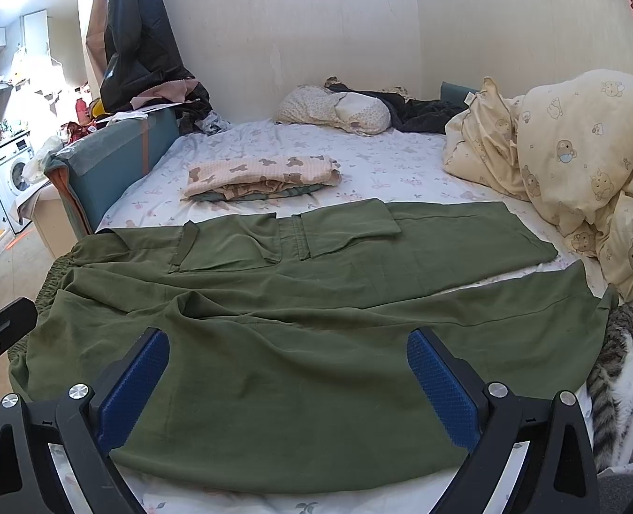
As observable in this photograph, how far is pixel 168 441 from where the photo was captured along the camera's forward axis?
211mm

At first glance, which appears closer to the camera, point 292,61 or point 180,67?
point 180,67

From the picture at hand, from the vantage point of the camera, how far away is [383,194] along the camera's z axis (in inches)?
24.61

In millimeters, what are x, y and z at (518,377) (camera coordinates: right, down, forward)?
(233, 137, 248)

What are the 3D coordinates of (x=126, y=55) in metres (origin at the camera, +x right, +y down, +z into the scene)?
(-0.748, -0.823, 0.769)

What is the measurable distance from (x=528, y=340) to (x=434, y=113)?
43.41 inches

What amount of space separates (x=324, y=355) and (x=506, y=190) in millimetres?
641

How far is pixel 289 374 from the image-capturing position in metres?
0.279

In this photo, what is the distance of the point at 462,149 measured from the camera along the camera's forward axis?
0.678 m

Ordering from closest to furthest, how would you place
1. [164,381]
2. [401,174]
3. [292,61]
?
1. [164,381]
2. [401,174]
3. [292,61]

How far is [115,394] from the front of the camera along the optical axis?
0.061 meters

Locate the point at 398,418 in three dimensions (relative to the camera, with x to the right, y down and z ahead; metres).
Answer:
(0.081, 0.153, 0.237)

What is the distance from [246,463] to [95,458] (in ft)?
0.709

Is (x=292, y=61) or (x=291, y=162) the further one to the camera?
(x=292, y=61)

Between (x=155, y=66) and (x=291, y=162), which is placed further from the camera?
(x=155, y=66)

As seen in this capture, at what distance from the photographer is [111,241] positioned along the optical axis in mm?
454

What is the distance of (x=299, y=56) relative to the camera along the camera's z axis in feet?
4.511

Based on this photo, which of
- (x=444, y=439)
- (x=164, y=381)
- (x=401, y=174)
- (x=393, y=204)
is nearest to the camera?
(x=444, y=439)

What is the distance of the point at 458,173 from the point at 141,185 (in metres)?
0.870

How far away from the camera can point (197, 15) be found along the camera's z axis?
3.487 ft

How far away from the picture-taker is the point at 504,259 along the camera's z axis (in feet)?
1.370

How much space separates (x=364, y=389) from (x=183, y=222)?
48.8 centimetres

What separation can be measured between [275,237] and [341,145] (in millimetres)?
612
